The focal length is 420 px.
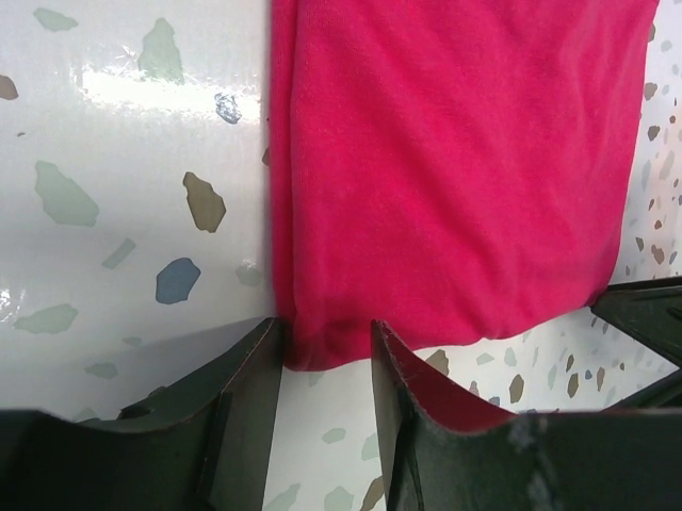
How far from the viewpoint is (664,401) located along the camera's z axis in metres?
0.38

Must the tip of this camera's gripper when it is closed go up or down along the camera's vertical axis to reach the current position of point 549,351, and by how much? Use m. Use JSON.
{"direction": "down", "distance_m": 0.035}

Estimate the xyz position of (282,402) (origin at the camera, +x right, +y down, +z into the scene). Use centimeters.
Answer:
(-2.5, 5.6, 16.0)

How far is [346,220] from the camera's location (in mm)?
152

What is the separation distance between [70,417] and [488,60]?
202 millimetres

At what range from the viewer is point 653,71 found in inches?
11.03

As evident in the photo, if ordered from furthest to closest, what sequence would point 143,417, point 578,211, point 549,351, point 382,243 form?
1. point 549,351
2. point 578,211
3. point 382,243
4. point 143,417

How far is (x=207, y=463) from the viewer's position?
66mm

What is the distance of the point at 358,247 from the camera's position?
0.16 metres

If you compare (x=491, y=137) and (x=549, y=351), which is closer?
(x=491, y=137)

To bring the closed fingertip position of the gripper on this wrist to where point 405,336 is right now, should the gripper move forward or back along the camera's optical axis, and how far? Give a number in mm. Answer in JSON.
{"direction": "forward", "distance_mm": 27}

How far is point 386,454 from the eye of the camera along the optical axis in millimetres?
97

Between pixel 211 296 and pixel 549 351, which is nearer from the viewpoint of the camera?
pixel 211 296

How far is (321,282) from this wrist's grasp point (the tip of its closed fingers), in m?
0.02

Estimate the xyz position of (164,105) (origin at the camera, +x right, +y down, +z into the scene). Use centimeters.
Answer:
(-5.3, -4.4, 12.0)

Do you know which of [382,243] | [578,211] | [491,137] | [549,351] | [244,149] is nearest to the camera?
[244,149]

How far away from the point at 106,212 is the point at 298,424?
105 mm

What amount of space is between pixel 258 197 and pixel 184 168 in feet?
0.08

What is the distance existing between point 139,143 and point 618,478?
12.8 centimetres

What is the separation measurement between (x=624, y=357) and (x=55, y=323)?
383 millimetres

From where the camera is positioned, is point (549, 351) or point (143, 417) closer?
point (143, 417)

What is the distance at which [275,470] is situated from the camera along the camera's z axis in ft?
0.53

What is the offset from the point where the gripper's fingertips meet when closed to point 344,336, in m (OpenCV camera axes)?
(0.007, 0.006, 0.012)

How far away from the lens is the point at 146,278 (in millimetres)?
125

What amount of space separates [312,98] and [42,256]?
0.09 metres

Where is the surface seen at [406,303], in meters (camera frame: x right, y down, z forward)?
(0.024, 0.019, 0.171)

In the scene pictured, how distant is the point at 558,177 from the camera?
0.712 feet
